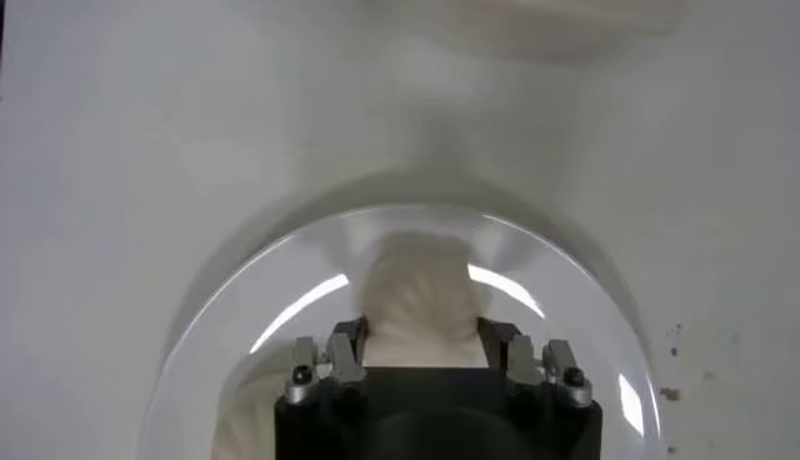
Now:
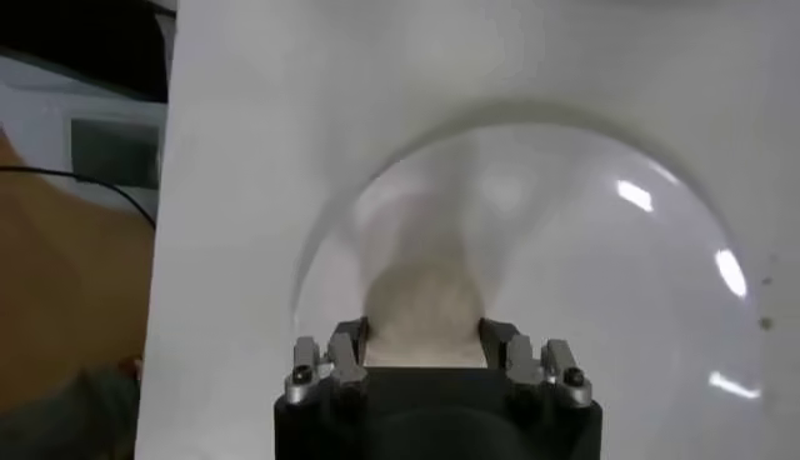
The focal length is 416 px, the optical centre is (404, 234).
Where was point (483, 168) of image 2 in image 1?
[359, 247]
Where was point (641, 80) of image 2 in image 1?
[534, 141]
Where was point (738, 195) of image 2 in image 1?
[638, 260]
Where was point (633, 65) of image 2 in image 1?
[524, 125]
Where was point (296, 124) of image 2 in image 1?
[150, 201]
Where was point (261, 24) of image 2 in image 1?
[104, 87]
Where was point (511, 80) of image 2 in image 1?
[394, 145]
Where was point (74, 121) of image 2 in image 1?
out of view
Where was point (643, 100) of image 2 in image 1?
[536, 163]
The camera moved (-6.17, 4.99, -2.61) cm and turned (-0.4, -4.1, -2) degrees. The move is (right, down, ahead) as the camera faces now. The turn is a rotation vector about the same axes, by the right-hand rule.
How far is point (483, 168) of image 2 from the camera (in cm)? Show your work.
Same point in image 1: (359, 247)
Lens distortion: small
Corrected for the turn = (359, 247) rotated by (0.4, 4.1, 2) degrees = (389, 243)
Parallax in x = 389 − 483 = -94 px
Pixels from centre = 389 − 404 = -15 px
Depth = (focal length × move right − pixels from centre × move ahead) / parallax = (416 × (-6.17) − (-15) × (-2.61)) / (-94) = (-2566.72 − 39.15) / (-94) = -2605.87 / (-94) = 27.7 cm
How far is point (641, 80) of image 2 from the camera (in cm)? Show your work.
Same point in image 1: (534, 141)
Lens distortion: small
Corrected for the turn = (534, 141) rotated by (0.4, 4.1, 2) degrees = (571, 141)
Parallax in x = 571 − 641 = -70 px
Pixels from centre = 571 − 404 = 167 px
Depth = (focal length × move right − pixels from centre × move ahead) / parallax = (416 × (-6.17) − 167 × (-2.61)) / (-70) = (-2566.72 − (-435.87)) / (-70) = -2130.85 / (-70) = 30.4 cm
